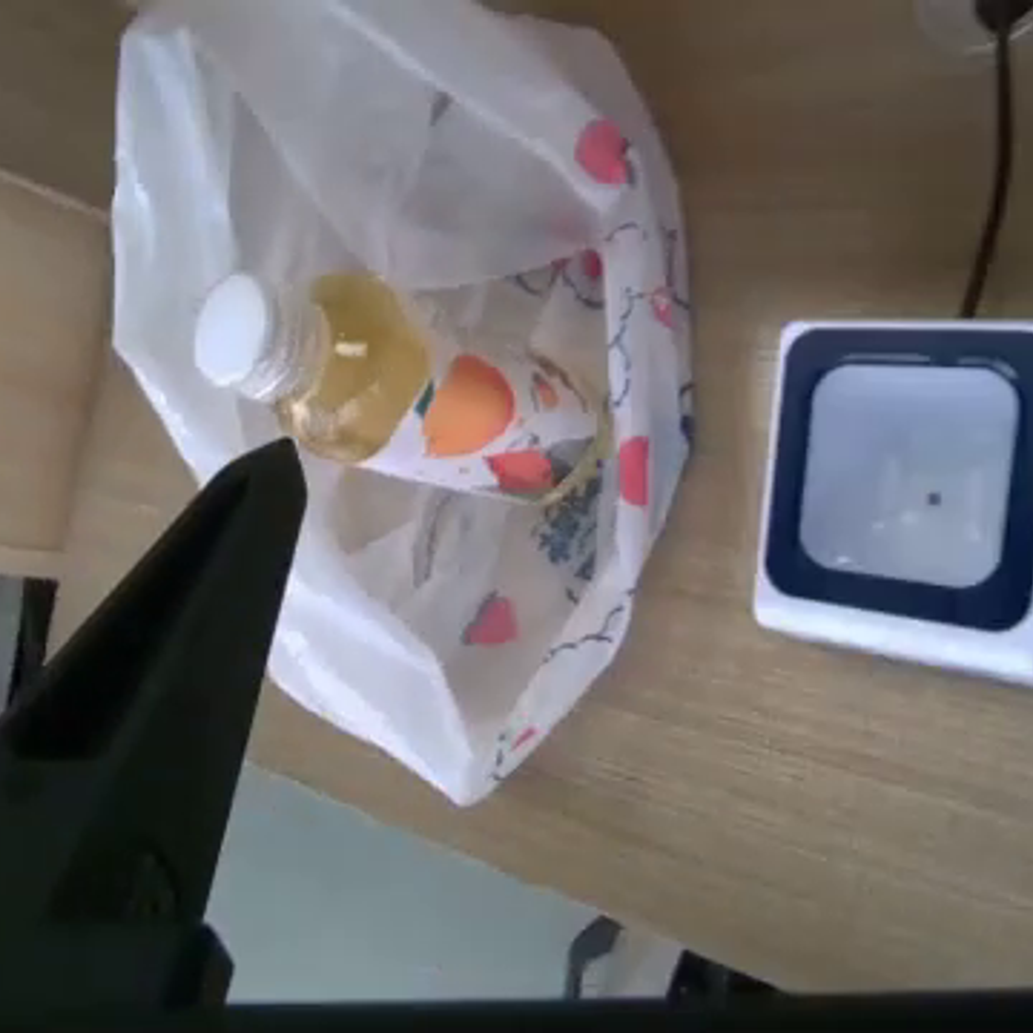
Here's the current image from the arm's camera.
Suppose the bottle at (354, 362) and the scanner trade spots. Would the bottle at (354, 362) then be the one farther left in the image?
no
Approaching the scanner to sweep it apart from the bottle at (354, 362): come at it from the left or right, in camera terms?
left
